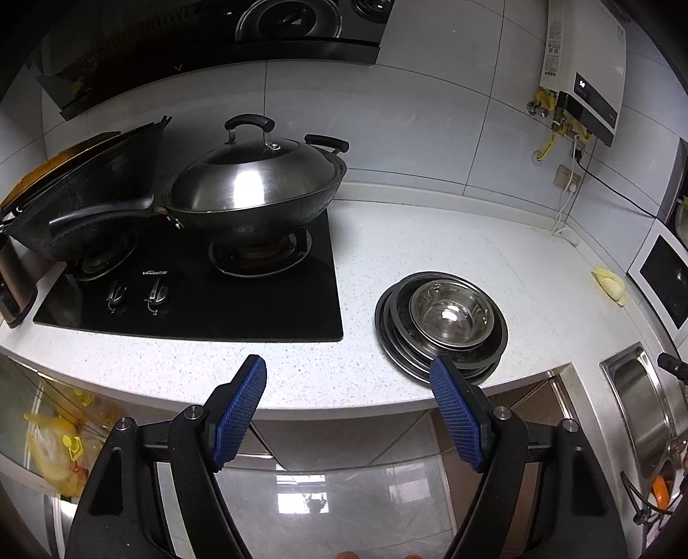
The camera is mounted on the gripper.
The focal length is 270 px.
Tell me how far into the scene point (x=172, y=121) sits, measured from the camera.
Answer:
Approx. 463 mm.
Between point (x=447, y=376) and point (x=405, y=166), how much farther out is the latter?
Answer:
Approx. 556 mm.
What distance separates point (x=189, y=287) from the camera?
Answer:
Approx. 393 mm.
